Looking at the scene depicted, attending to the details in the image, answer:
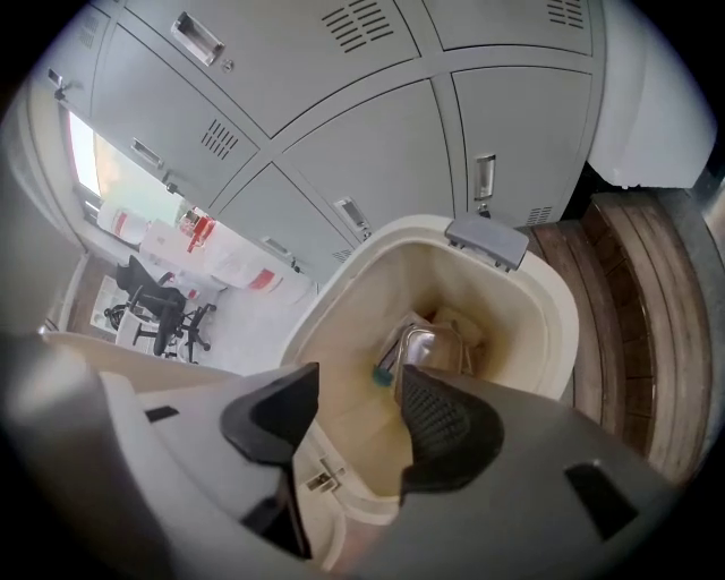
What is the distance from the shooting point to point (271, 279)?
0.657 m

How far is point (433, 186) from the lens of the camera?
0.299 meters

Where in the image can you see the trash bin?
[559,297]

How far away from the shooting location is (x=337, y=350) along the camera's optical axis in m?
0.233

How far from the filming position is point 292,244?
0.514m

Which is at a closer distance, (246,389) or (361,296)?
(246,389)

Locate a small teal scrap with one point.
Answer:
[382, 375]

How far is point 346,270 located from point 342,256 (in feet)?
1.317

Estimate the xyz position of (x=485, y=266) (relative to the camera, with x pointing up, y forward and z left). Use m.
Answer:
(0.017, 0.125, -0.103)

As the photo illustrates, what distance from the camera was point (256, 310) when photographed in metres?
1.059

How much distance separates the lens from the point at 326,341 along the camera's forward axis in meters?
0.209

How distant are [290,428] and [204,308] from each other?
6.953 ft

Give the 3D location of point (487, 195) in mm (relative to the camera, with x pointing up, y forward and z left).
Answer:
(195, 292, -267)

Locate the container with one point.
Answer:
[440, 347]

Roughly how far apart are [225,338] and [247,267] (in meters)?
1.077

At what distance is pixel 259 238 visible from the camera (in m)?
0.487

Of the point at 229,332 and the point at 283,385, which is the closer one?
the point at 283,385

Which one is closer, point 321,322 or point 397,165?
point 321,322

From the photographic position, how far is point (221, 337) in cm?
123.1

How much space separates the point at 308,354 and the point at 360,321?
0.271 ft
